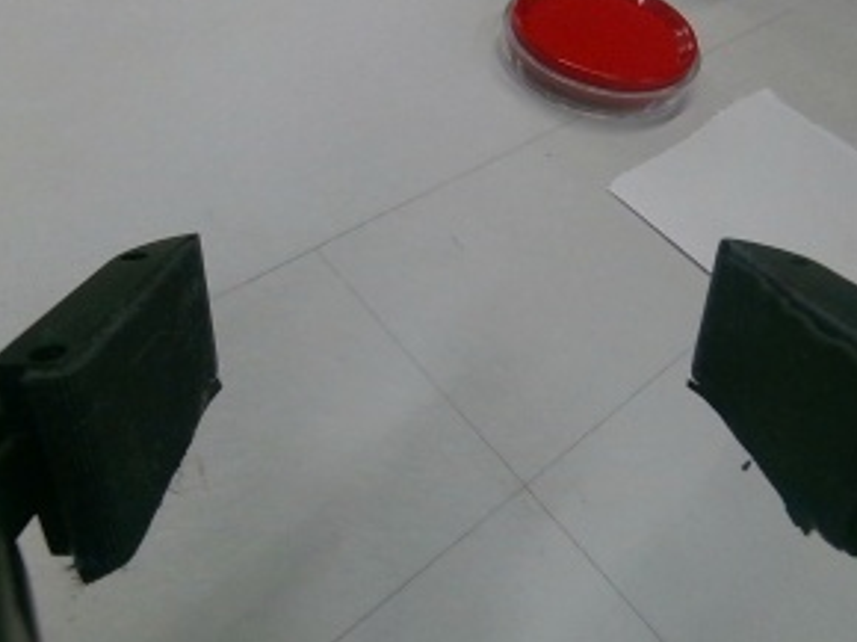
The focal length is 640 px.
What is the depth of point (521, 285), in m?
0.192
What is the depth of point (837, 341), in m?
0.073
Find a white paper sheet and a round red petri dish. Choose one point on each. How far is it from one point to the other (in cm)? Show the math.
White paper sheet: at (763, 181), depth: about 23.3 cm
Round red petri dish: at (604, 48), depth: about 24.5 cm
Gap in the image plane: about 7.7 cm
Depth gap = 24.5 - 23.3 = 1.2 cm
Distance = sqrt(gap in the image plane^2 + depth gap^2) = sqrt(7.7^2 + 1.2^2) = 7.8 cm
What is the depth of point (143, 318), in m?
0.081
